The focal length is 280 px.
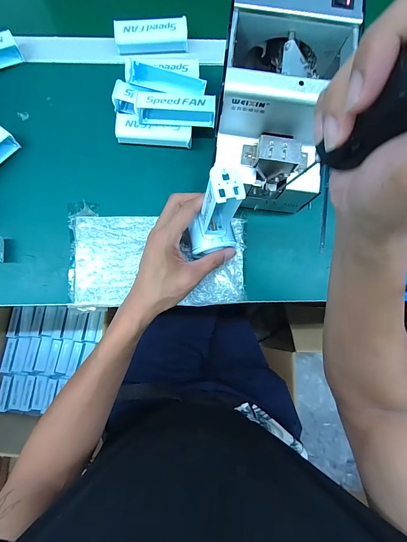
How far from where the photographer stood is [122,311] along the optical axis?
12.97 inches

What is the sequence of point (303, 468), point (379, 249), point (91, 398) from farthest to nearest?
1. point (91, 398)
2. point (303, 468)
3. point (379, 249)

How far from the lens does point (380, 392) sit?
253 mm

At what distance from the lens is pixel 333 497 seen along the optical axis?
0.769 ft

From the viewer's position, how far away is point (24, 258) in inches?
14.77

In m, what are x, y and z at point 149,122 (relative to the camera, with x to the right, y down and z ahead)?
(-0.072, -0.198, 0.368)

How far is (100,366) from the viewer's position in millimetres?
320

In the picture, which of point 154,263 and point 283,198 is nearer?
point 154,263

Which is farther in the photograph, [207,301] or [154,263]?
[207,301]

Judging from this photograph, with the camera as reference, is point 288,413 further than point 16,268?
Yes

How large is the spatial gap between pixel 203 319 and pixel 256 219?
0.222 m

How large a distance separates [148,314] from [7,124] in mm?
330

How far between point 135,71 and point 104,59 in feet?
0.248

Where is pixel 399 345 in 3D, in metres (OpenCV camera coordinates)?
(0.169, 0.064, 0.238)

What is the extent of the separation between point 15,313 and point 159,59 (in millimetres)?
828

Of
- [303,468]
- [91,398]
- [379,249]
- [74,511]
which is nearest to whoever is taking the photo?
[379,249]

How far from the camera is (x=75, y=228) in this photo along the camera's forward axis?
37.6 centimetres

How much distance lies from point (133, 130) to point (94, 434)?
38.7cm

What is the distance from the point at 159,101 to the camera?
34.5cm

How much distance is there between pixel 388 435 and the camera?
9.70 inches

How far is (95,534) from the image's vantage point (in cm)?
20.4

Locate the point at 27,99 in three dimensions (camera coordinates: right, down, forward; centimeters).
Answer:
(-25.0, -24.4, 39.4)

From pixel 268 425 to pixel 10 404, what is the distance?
80.2 cm
